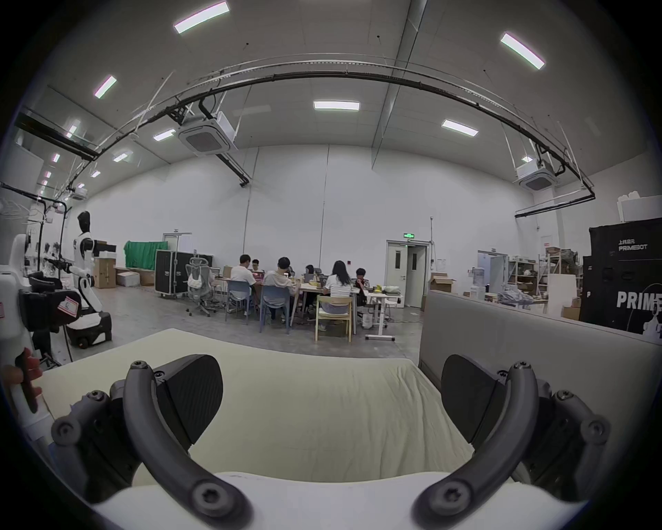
Query: For the point at <320, 129> and the point at <326, 293>, whose distance to the camera is larger?
Result: the point at <320, 129>
Query: I need to know: is the point at <223, 223> over 10 metres from the camera? True or false?
Result: false
Query: Can you tell how far the point at <481, 210> is from the camera? A rough figure will do.
Result: 6.0 metres
Query: depth from camera for the point at <300, 146>
A rough figure will do.
Result: 6.1 metres
Query: In this photo, does the point at <320, 218> lie less than 3 metres from the point the shot was taken from? True or false?
Result: false
Query: how far apart the point at <320, 129> and the point at <462, 228>
A rough figure will do.
Result: 6.0 metres
Query: What distance separates the point at <462, 228> from the camera? A rough figure will do.
Result: 6.0 metres
